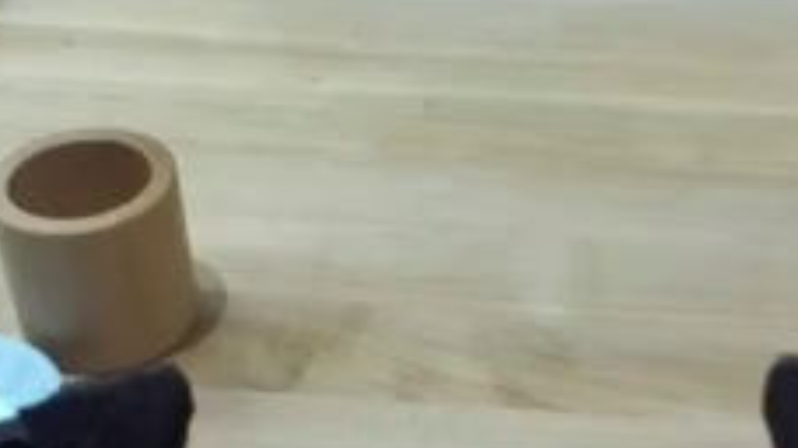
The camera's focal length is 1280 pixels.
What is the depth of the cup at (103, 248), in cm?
38.7
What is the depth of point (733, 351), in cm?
42.7
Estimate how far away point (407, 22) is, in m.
0.600
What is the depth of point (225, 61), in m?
0.573
